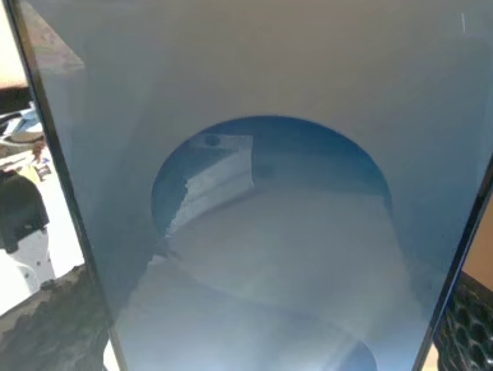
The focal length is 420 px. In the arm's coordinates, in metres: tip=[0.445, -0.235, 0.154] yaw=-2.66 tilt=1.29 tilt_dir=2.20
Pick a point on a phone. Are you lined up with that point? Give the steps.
Phone: at (282, 59)
Spot straight below the gripper: (274, 288)
Offset right in the image ≈ 0.024 m
Offset up in the image ≈ 0.026 m
Image right, in the arm's axes = (cos(yaw), sin(yaw)) = (cos(-2.66), sin(-2.66)) = (-0.886, -0.463)
Image up, in the arm's axes = (-sin(yaw), cos(yaw)) = (0.463, -0.886)
Move = offset right * image right + offset up * image up = 0.024 * (-0.886, -0.463) + 0.026 * (0.463, -0.886) = (-0.009, -0.034) m
New position = tip + move = (0.445, -0.235) + (-0.009, -0.034) = (0.436, -0.269) m
Distance to move = sqrt((-0.009)^2 + (-0.034)^2) = 0.035 m
Lined up (within 0.02 m)? 0.035 >= 0.02, so no
